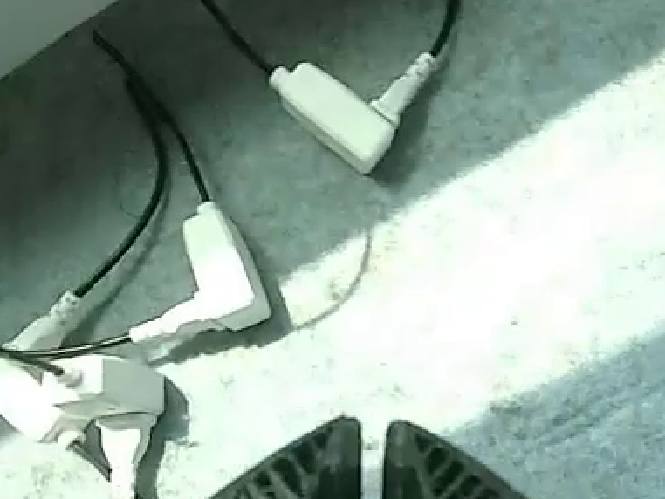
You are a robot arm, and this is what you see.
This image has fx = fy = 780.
How far is point (541, 142) from where the picture was taken in centimetres?
Roughly 34.2 cm from the viewpoint.
What is the direct line distance between the outlet block @ (77, 391) and the single socket @ (334, 114) in centimetres?
approx 15.9 cm
Which lies at the greater depth: point (260, 116) or the outlet block @ (77, 391)?
I think point (260, 116).
If you stretched a string from point (281, 236) straight to point (206, 170), how long would it be in centimetres?
Roughly 5.4 cm.
Point (175, 306) is how far from the camera in centimetres?
About 38.1 cm from the camera.
What is the Euclidean distance between point (150, 403) and point (266, 150) in centimetres?
Approximately 12.9 cm.
Say the depth of the single socket @ (334, 114). [centimetres]
Looks like 34.2 cm.
